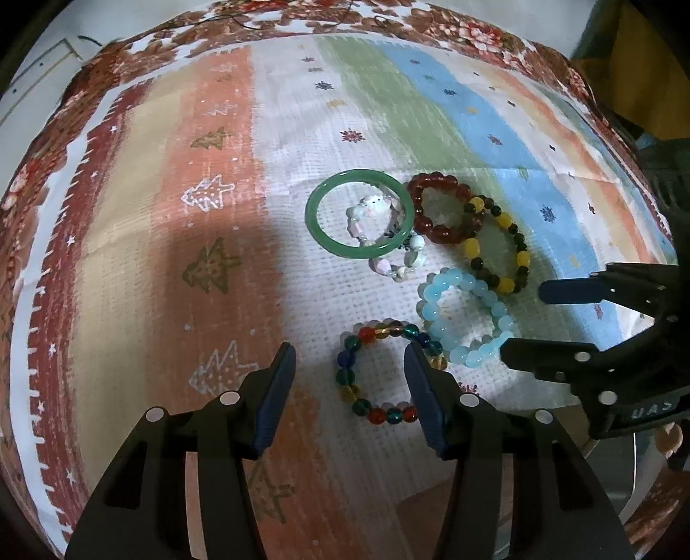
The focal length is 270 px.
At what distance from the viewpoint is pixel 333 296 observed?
15.7 cm

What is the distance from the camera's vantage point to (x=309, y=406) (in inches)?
5.05

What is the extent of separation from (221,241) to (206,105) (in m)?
0.206

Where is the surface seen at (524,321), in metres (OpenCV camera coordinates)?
(0.134, 0.028, 0.169)

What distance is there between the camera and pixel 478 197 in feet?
0.637

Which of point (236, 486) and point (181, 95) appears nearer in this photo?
point (236, 486)

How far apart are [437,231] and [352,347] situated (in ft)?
0.337

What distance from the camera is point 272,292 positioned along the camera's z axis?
15.4 cm

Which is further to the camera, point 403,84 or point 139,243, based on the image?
point 403,84

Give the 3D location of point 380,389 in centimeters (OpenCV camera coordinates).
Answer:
(1.7, 5.8, 13.9)

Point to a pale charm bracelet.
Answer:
(398,262)

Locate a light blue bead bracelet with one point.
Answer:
(469,351)

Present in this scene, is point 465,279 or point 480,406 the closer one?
point 480,406

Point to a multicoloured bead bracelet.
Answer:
[349,374]

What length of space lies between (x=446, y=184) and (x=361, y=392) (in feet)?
0.588

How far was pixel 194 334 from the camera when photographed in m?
0.136

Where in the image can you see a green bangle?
(321,230)

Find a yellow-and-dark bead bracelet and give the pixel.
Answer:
(522, 258)

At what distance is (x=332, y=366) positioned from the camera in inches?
5.51

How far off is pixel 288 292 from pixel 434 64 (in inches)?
19.47

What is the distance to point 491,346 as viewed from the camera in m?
0.157

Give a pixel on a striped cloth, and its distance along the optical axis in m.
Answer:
(181, 142), 0.196 m

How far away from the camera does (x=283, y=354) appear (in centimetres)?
10.7
